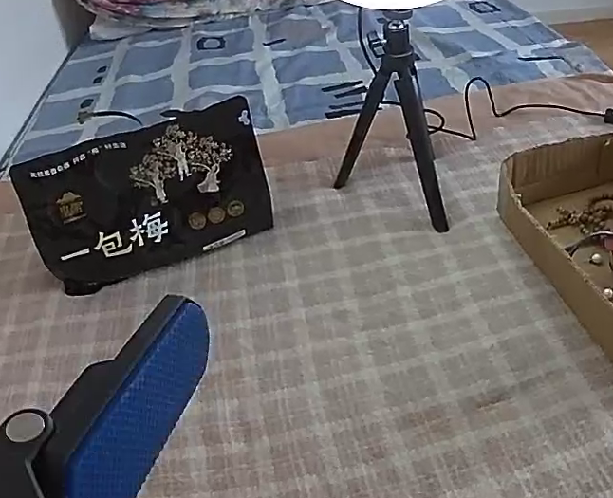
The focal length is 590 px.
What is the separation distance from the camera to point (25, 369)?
19.00 inches

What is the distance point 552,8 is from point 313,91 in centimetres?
140.9

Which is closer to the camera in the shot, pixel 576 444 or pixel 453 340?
pixel 576 444

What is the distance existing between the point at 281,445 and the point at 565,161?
0.387 meters

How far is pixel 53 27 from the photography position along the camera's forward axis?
1135 mm

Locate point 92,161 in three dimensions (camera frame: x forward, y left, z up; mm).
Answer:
(502, 196, 70)

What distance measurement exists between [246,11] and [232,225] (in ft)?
2.739

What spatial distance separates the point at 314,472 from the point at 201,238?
270 millimetres

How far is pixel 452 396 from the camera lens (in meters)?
0.414

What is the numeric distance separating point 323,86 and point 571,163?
456 millimetres

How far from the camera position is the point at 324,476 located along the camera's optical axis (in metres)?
0.383

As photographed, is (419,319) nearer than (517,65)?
Yes

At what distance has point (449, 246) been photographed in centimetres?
54.4

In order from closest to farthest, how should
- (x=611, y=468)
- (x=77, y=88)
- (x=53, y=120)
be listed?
(x=611, y=468) → (x=53, y=120) → (x=77, y=88)

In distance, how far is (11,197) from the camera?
2.296 ft

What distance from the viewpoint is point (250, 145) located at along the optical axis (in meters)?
0.547

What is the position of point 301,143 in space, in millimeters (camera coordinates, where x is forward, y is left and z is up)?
(726, 7, 131)

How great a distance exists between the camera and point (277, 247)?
57.9cm

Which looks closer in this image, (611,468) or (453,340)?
(611,468)

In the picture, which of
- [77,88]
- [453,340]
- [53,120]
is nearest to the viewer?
[453,340]

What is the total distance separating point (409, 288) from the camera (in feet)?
1.671

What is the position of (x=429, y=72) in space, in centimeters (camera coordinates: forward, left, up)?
(89.1, -19.3, 28.2)

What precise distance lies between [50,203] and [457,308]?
37.3 cm
